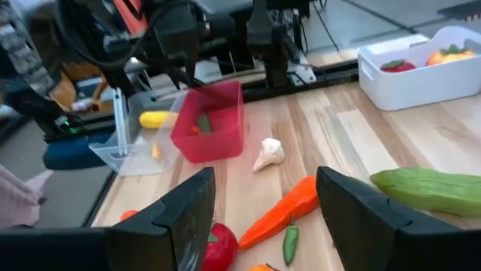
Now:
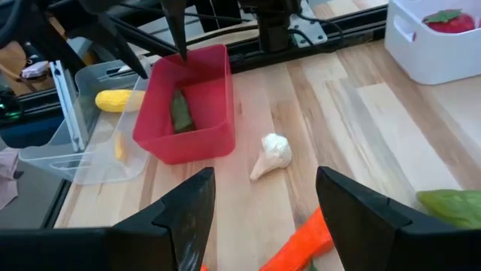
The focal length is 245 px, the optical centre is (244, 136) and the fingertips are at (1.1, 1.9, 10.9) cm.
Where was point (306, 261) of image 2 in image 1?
[286, 216]
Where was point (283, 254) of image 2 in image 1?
[271, 212]
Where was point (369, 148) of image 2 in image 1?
[341, 151]
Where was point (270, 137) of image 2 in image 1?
[268, 140]
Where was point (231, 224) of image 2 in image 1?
[236, 201]
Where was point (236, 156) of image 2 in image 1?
[243, 157]
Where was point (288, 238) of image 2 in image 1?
[275, 204]
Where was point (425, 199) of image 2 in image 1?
[374, 178]
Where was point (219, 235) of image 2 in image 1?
[227, 208]
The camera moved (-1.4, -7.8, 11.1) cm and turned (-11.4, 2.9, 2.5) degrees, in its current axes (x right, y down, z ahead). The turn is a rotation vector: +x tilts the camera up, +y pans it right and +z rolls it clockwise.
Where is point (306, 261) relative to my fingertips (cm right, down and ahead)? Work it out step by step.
Match in image 1: (286, 216)
Lens distortion: small
Without the rotation = (286, 216) rotated by (11.4, -2.9, -2.5) degrees = (274, 163)
Parallax in y = 163 - 261 = -98 px
Pixels from centre = 163 - 136 = 27 px
Depth = (focal length × move down - pixels from centre × move ahead) / parallax = (245 × (-7.8) - 27 × 11.1) / (-98) = (-1911 - 299.7) / (-98) = -2210.7 / (-98) = 22.6 cm
Right of the camera = (x - centre x) × depth / focal length = (306 - 244) × 22.6 / 245 = 5.7 cm
Down from the camera = (y - centre y) × depth / focal length = (261 - 136) × 22.6 / 245 = 11.5 cm
Offset = (right, down, depth) - fingertips = (5.7, 11.5, 22.6) - (1.1, 1.9, 10.9) = (4.6, 9.6, 11.7) cm
Would the fingertips close on that exact spot? no
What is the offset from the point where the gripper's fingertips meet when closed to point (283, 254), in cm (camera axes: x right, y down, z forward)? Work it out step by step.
Match in image 1: (271, 212)
Lens distortion: small
Without the rotation = (271, 212) rotated by (11.4, -2.9, -2.5) degrees = (260, 160)
Parallax in y = 160 - 254 = -94 px
Pixels from centre = 160 - 136 = 24 px
Depth = (focal length × move down - pixels from centre × move ahead) / parallax = (245 × (-7.8) - 24 × 11.1) / (-94) = (-1911 - 266.4) / (-94) = -2177.4 / (-94) = 23.2 cm
Right of the camera = (x - centre x) × depth / focal length = (283 - 244) × 23.2 / 245 = 3.7 cm
Down from the camera = (y - centre y) × depth / focal length = (254 - 136) × 23.2 / 245 = 11.2 cm
Offset = (right, down, depth) - fingertips = (3.7, 11.2, 23.2) - (1.1, 1.9, 10.9) = (2.6, 9.3, 12.3) cm
Would the fingertips close on that exact spot? no
